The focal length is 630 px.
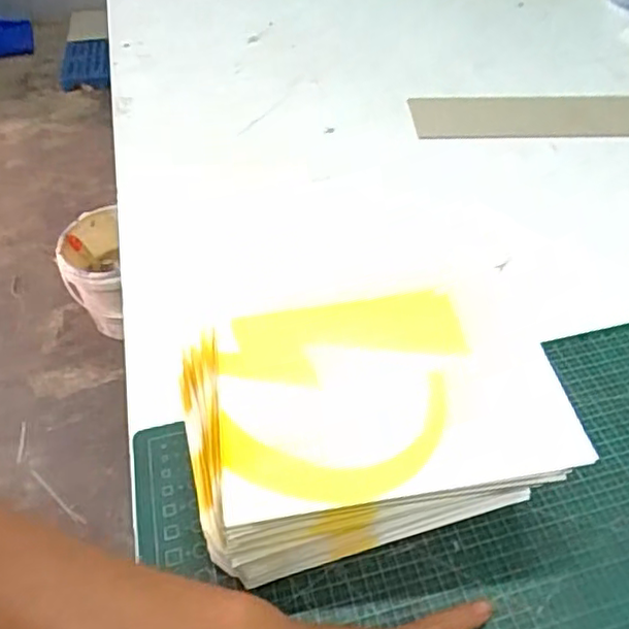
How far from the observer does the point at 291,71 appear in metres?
0.760

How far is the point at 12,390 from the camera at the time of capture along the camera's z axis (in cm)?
138.9

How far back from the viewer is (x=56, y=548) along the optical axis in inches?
11.60

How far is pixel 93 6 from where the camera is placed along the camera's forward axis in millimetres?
2271

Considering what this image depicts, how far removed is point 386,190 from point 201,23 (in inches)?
14.14

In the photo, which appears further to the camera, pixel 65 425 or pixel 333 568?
pixel 65 425

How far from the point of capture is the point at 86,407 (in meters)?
1.290

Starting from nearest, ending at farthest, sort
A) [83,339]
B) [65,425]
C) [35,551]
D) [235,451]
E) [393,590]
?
1. [35,551]
2. [235,451]
3. [393,590]
4. [65,425]
5. [83,339]

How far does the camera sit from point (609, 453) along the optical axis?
420mm

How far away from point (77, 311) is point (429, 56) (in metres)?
1.008

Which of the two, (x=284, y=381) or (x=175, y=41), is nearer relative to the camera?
(x=284, y=381)

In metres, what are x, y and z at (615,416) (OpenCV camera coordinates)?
(0.207, 0.070, 0.437)

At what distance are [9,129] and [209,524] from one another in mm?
2126

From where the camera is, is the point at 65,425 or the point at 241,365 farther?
the point at 65,425

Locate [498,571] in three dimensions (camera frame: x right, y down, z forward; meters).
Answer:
(0.105, 0.146, 0.369)

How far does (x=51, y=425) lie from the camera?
127.7cm

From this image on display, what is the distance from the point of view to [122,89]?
0.785m

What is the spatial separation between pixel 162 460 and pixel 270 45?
1.977ft

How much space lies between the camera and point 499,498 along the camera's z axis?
393 mm

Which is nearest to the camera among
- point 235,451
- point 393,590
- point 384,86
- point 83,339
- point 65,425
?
point 235,451

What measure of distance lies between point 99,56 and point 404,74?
1587mm

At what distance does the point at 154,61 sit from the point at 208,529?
63.7 centimetres

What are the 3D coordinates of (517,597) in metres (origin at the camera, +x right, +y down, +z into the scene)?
(0.112, 0.156, 0.359)
